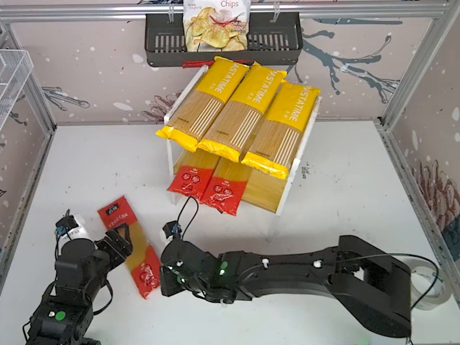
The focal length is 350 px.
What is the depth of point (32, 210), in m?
1.034
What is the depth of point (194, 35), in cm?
89.6
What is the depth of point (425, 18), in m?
0.990
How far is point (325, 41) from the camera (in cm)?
104.8
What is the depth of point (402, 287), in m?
0.489
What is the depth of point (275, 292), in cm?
57.5
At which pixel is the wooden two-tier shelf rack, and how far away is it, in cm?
(169, 111), 75.9 cm
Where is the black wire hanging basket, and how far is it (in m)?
(275, 37), 0.960 m
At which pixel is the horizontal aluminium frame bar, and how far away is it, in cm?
(357, 11), 96.1 cm
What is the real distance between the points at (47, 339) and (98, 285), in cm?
13.0
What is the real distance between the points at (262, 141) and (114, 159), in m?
0.616
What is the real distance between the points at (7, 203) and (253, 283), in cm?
79.2
